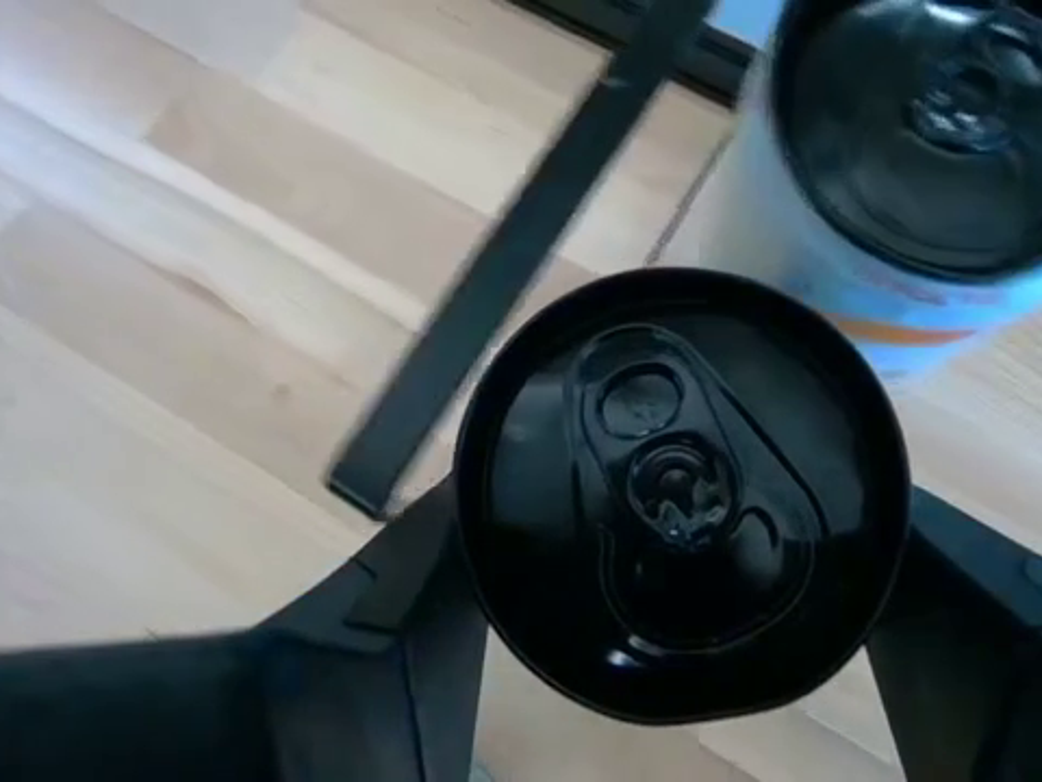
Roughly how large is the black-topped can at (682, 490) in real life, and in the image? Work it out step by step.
Real span ≈ 5.2 cm
Opposite edges: (655, 271), (711, 717)
Span in the image = sqrt((711 - 655)^2 + (717 - 271)^2) = 450 px
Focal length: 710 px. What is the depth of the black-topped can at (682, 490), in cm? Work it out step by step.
Depth = focal length * real span / span in the image = 710 * 5.2 / 450 = 8.2 cm
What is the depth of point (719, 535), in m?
0.083
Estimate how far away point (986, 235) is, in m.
0.091
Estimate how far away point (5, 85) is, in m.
0.329
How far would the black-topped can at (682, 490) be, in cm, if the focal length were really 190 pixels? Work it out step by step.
Depth = focal length * real span / span in the image = 190 * 5.2 / 450 = 2.2 cm
